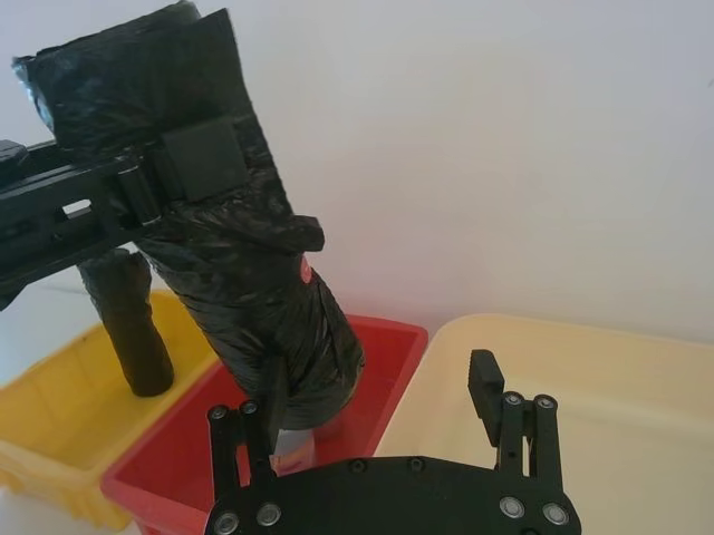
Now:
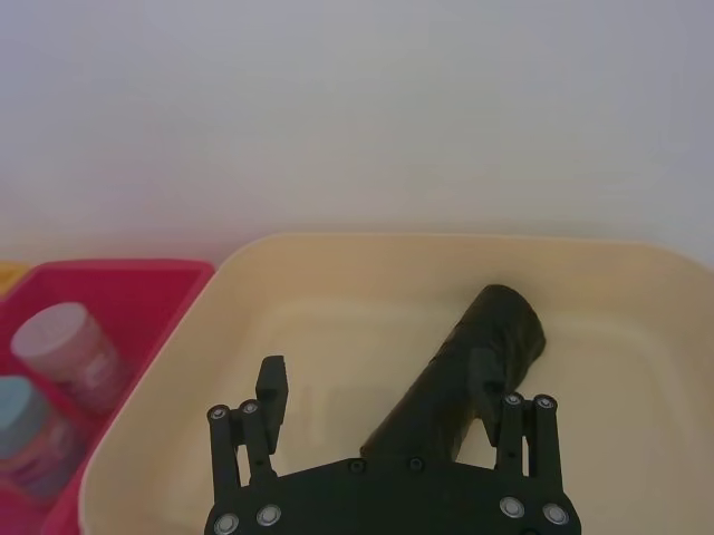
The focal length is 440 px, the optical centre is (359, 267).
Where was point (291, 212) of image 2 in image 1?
[489, 298]
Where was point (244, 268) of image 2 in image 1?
[451, 337]
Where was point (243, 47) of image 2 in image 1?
[498, 168]
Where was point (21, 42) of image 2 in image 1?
[322, 145]
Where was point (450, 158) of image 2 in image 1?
[655, 275]
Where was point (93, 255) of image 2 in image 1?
hidden
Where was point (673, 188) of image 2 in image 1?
out of view
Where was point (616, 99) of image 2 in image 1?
out of view
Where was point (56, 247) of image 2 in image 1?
hidden
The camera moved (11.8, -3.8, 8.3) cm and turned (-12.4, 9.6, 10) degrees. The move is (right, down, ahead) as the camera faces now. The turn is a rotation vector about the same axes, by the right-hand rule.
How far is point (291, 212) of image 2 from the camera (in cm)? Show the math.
Match in image 1: (489, 298)
Lens distortion: small
Corrected for the turn = (489, 298) rotated by (12.4, -9.6, -10) degrees = (408, 187)
Parallax in x = 408 - 291 = 117 px
Pixels from centre = 408 - 359 = 49 px
Depth = (focal length * move right - pixels from centre * move ahead) / parallax = (440 * 11.8 - 49 * 8.3) / 117 = (5192 - 406.7) / 117 = 4785.3 / 117 = 40.9 cm
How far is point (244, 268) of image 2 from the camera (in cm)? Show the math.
Match in image 1: (451, 337)
Lens distortion: small
Corrected for the turn = (451, 337) rotated by (12.4, -9.6, -10) degrees = (378, 231)
Parallax in x = 378 - 244 = 134 px
Pixels from centre = 378 - 359 = 19 px
Depth = (focal length * move right - pixels from centre * move ahead) / parallax = (440 * 11.8 - 19 * 8.3) / 134 = (5192 - 157.7) / 134 = 5034.3 / 134 = 37.6 cm
